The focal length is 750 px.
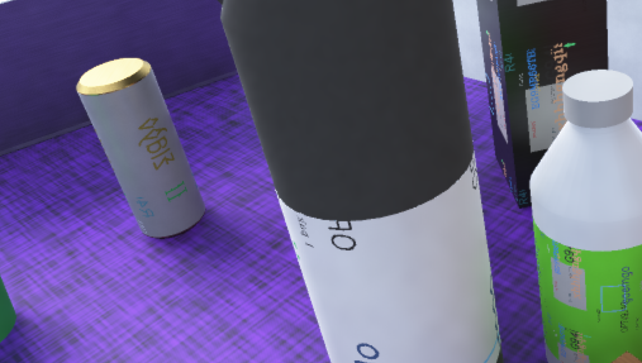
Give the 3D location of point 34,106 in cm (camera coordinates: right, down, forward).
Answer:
(-27.7, -7.3, 76.2)

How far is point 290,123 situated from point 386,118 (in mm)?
35

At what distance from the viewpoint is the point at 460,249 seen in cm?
31.0

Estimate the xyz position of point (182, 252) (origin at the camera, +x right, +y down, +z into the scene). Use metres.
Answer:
(-0.103, 0.054, 0.580)

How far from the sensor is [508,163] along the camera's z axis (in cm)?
53.0

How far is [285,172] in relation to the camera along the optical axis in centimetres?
29.4

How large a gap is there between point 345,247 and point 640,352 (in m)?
0.170

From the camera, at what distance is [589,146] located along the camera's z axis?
1.037 feet

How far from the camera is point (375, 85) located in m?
0.259

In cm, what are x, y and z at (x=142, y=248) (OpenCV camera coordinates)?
(-13.7, 5.2, 59.7)

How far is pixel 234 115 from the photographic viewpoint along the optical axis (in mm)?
762

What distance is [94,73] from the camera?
1.817ft

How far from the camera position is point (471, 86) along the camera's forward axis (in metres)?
0.700

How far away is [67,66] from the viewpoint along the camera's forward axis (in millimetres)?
733
